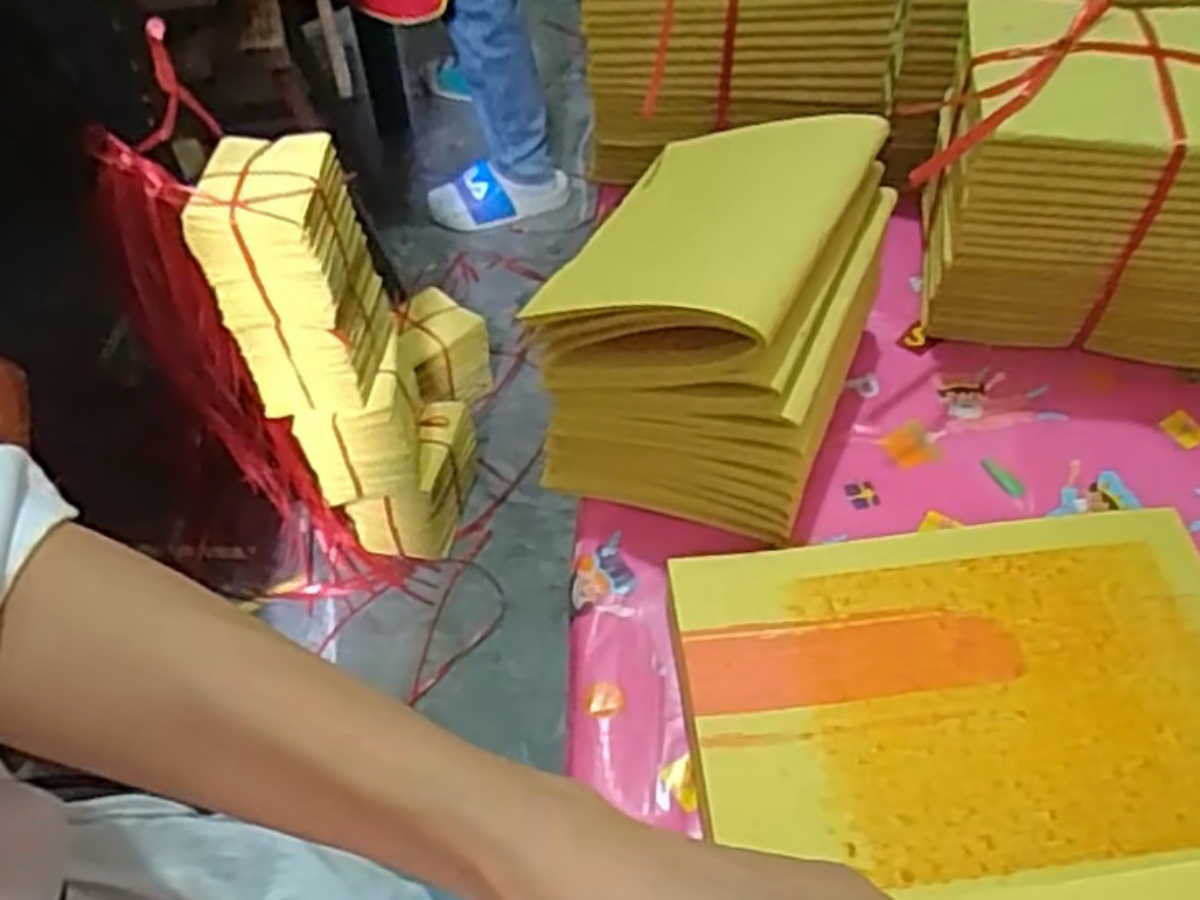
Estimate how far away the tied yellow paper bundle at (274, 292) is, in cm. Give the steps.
Edge pixels: (240, 137), (338, 411)
True size ≈ 32.4 cm
Size in pixels = √((338 - 240)² + (411 - 137)²) = 291 px
Focal length ≈ 1020 px
Distance from the camera = focal length · true size / size in pixels = 1020 · 32.4 / 291 = 113.6 cm
